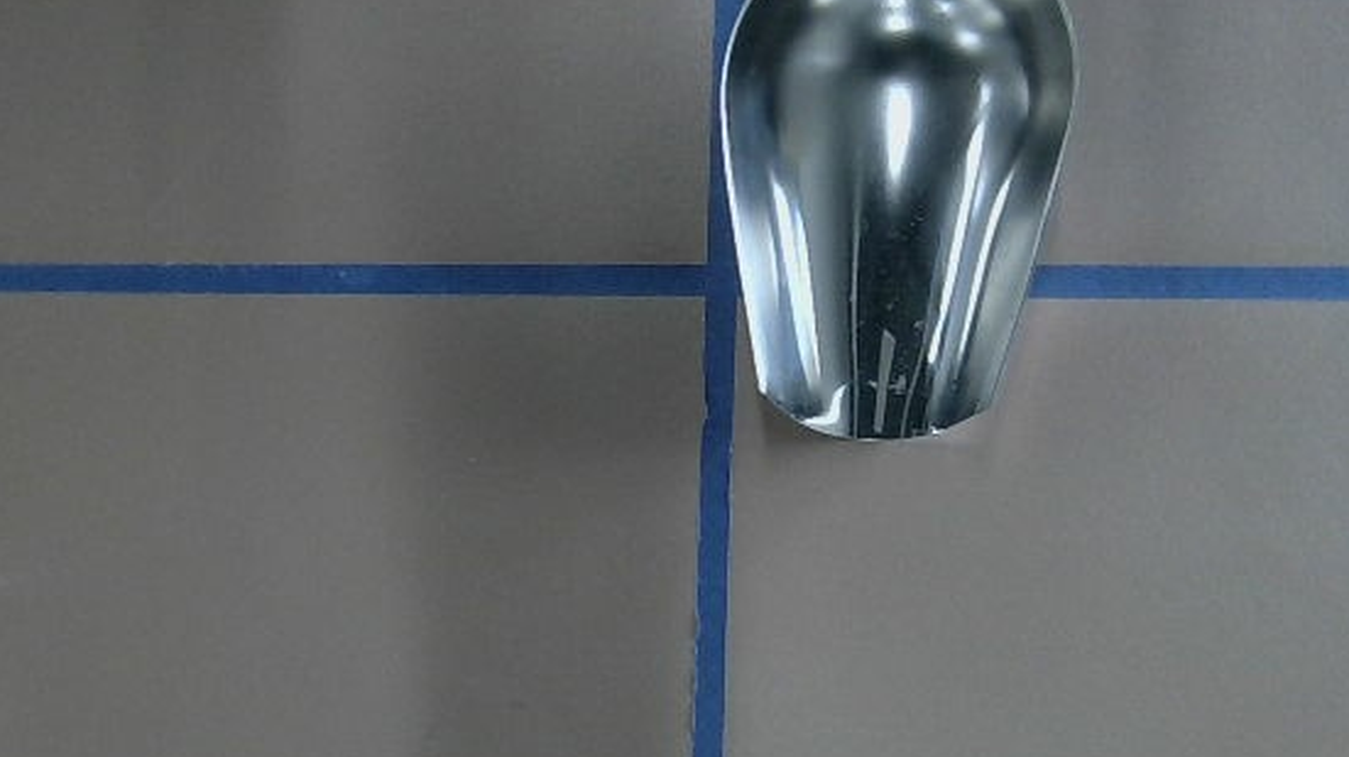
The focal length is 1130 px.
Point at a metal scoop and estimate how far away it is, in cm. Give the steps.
Location: (899, 77)
Edges: (725, 154), (1058, 154)
Size in pixels = 1058 − 725 = 333 px
True size ≈ 9.3 cm
Distance from the camera = focal length × true size / size in pixels = 1130 × 9.3 / 333 = 31.6 cm
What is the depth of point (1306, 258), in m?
0.336
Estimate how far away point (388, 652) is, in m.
0.374
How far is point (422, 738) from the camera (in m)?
0.372
